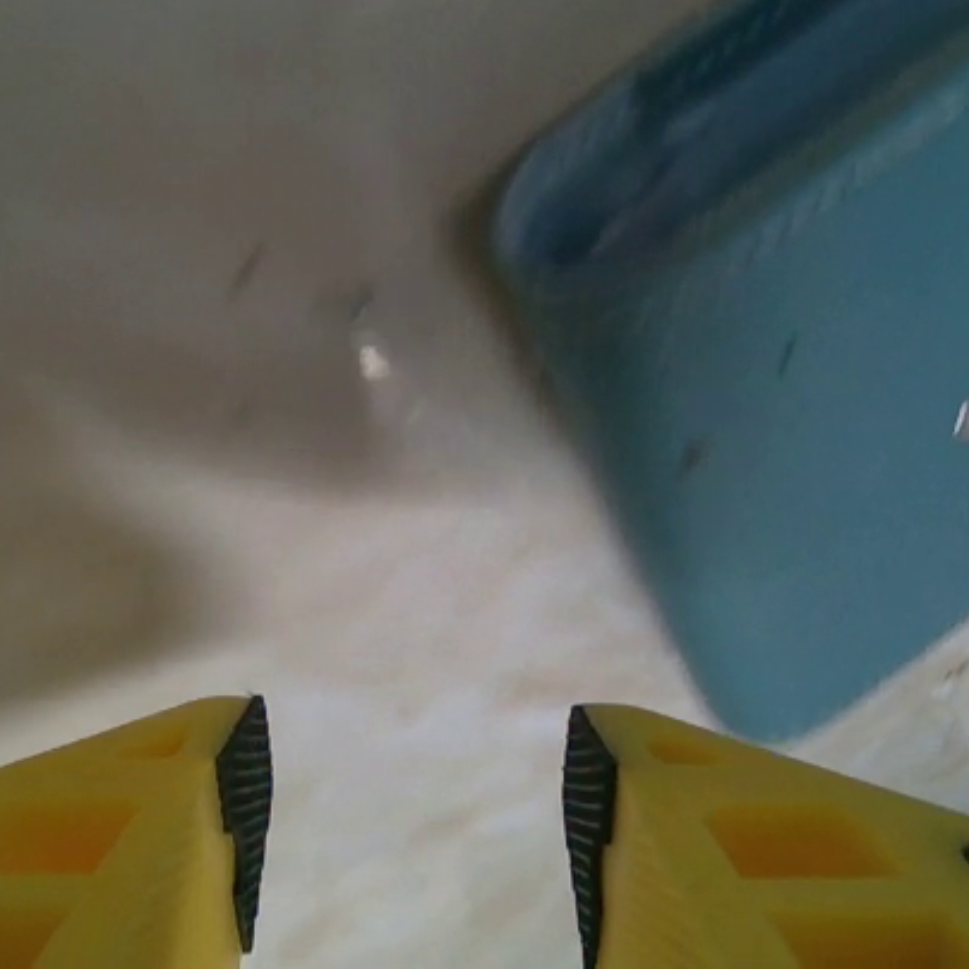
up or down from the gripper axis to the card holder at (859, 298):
up
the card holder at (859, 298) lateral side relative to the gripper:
right
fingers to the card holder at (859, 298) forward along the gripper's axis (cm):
2
